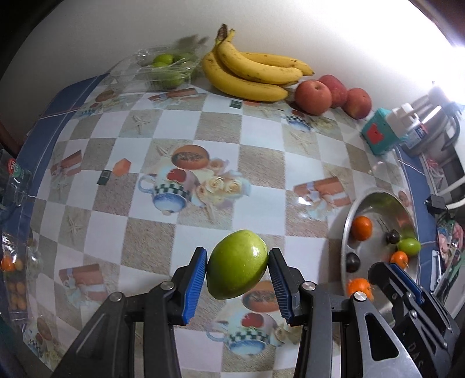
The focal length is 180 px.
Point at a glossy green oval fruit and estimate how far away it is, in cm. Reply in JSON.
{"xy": [237, 268], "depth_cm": 10.8}
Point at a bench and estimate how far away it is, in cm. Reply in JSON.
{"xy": [261, 163], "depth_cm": 24.4}
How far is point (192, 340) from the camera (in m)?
0.16
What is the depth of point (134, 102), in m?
0.26
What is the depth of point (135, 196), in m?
0.21
